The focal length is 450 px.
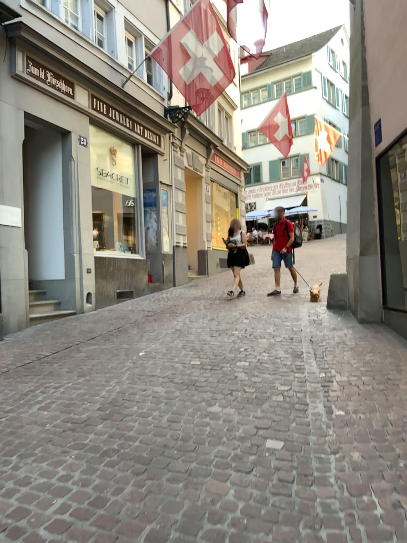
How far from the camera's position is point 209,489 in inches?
86.1

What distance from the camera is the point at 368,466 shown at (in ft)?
7.75

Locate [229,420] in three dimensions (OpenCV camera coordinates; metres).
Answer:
(0.17, 1.01, 2.97)

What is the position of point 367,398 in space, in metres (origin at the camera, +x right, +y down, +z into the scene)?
(1.16, 0.94, 3.22)

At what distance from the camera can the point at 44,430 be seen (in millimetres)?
2848

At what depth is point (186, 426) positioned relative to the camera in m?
2.88

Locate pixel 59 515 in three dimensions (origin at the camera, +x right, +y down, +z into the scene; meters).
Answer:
(-0.62, 1.09, 1.98)

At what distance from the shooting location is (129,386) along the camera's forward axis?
3605 millimetres

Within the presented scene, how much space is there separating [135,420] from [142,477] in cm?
70

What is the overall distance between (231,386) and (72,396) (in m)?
1.22

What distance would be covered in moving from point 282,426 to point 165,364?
5.00ft

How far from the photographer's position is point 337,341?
4.71 m

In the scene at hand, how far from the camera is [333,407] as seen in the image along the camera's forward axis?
3111 mm

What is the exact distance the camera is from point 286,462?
2430 mm

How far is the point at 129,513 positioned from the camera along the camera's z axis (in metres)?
2.00
